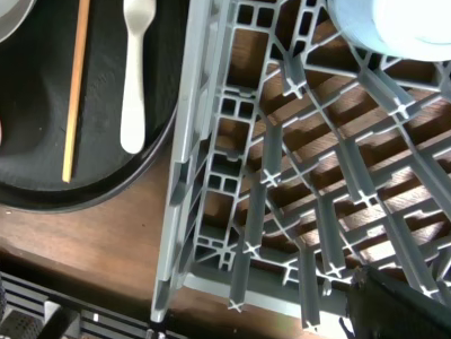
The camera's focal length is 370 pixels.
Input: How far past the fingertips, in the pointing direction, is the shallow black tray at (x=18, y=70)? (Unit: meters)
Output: About 0.260 m
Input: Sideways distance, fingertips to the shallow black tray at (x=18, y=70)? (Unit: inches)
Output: 5.7 in to the left
